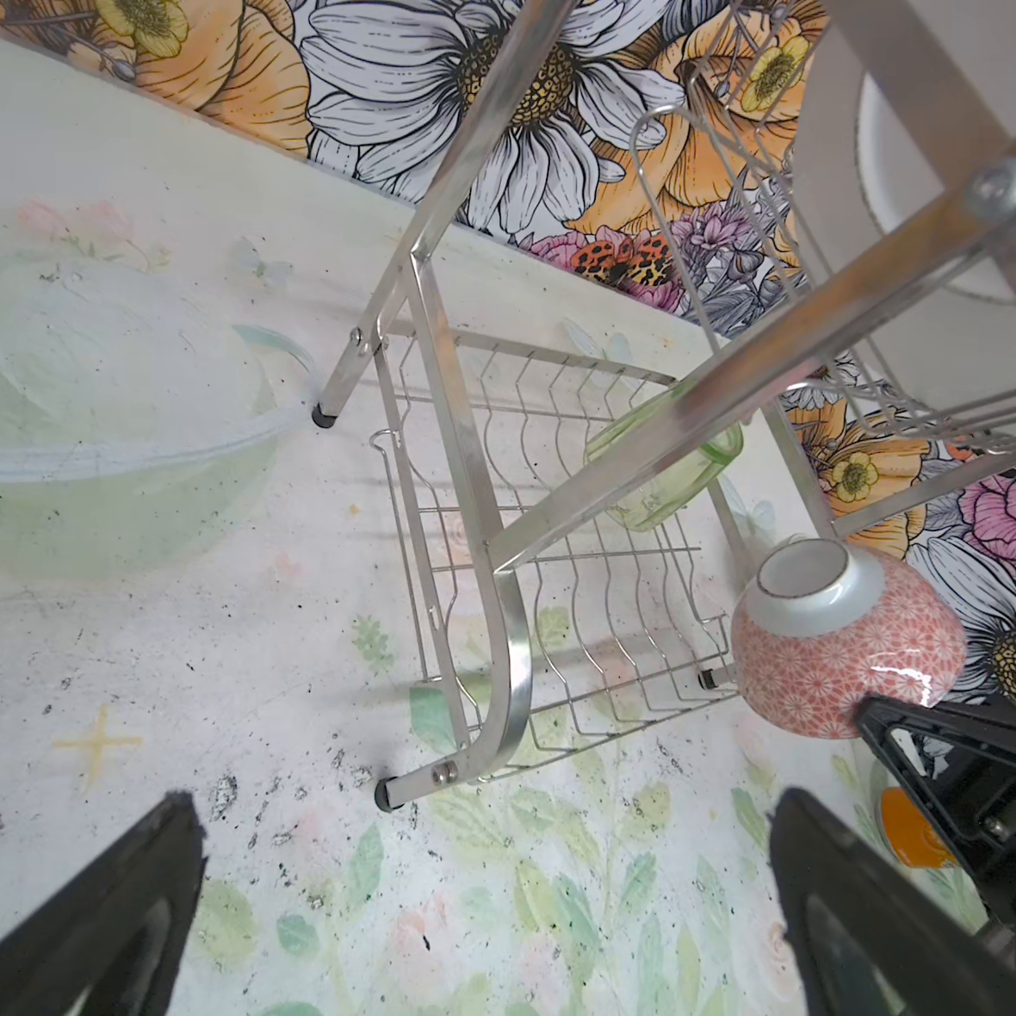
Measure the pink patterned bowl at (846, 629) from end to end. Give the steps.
True size ≈ 9.5 cm
Opposite edges: (818, 737), (875, 552)
Size in the image = sqrt((875 - 818)^2 + (737 - 552)^2) = 194 px
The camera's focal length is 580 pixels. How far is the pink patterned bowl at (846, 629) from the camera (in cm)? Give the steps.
Depth = focal length * true size / size in the image = 580 * 9.5 / 194 = 28.4 cm
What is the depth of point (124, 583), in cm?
29.2
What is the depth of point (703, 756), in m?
0.47
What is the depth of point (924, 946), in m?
0.07
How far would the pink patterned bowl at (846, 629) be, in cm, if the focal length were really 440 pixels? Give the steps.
Depth = focal length * true size / size in the image = 440 * 9.5 / 194 = 21.5 cm
